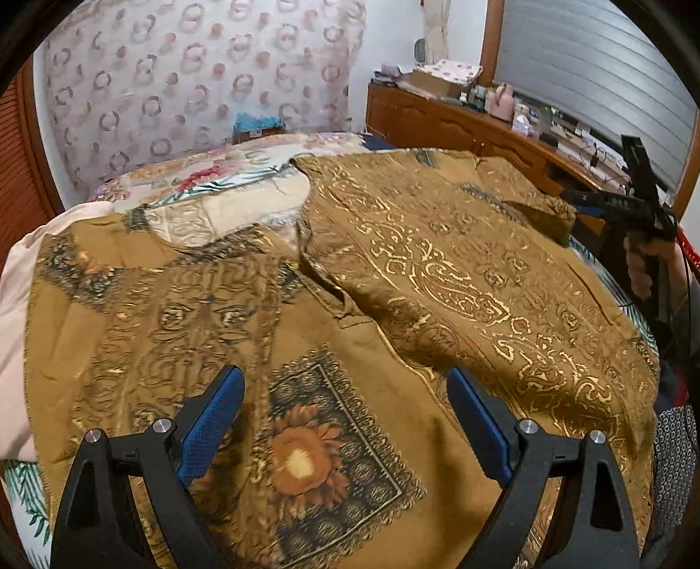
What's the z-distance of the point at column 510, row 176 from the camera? 0.338 metres.
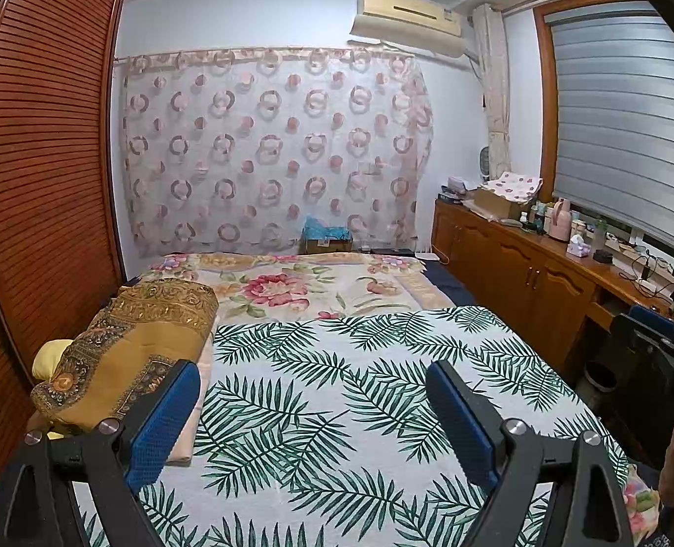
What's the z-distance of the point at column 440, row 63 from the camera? 1.832 metres.
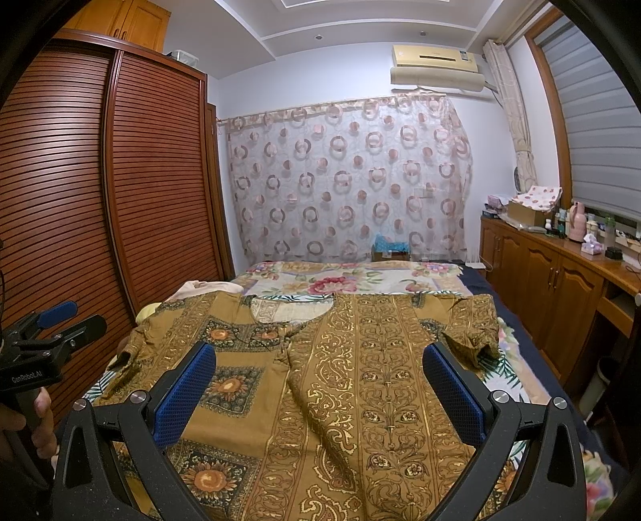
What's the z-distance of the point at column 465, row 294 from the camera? 1.039 metres.
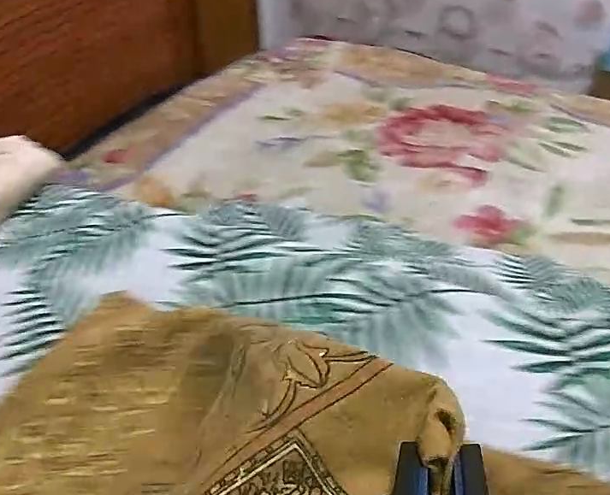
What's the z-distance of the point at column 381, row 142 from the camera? 0.905 metres.
